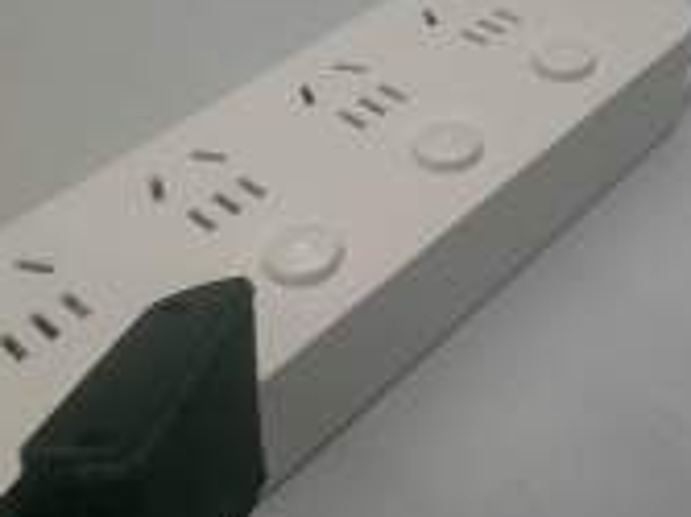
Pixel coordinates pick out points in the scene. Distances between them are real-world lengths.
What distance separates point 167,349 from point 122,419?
1.3 centimetres

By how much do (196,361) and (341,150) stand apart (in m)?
0.11

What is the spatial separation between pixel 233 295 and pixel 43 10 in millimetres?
231

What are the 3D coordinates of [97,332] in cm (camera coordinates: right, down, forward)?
(-4.4, 1.3, 16.4)

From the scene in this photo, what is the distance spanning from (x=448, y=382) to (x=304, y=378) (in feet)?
0.13

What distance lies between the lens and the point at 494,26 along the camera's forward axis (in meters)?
0.22

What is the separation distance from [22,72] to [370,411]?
15.8 cm

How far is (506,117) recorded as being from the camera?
19.7cm

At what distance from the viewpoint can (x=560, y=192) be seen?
0.20 meters

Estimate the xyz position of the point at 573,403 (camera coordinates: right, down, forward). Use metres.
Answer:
(0.047, 0.030, 0.183)

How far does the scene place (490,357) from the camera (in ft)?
0.63

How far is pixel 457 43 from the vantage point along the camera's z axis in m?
0.22

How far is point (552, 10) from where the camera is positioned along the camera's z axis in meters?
0.23

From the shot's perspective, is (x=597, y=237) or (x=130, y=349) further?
(x=597, y=237)

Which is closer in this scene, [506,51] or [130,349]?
[130,349]

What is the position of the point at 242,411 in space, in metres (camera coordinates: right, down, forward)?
(-0.010, 0.016, 0.092)

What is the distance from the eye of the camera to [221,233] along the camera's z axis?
179mm

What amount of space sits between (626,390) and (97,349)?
0.345 feet

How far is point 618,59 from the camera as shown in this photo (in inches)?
8.28

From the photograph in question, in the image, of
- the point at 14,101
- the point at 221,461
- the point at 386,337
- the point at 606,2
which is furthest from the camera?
the point at 14,101

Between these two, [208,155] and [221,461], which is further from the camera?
[208,155]

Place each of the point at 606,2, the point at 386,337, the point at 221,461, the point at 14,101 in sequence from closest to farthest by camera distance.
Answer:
the point at 221,461 → the point at 386,337 → the point at 606,2 → the point at 14,101

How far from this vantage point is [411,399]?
7.34 inches
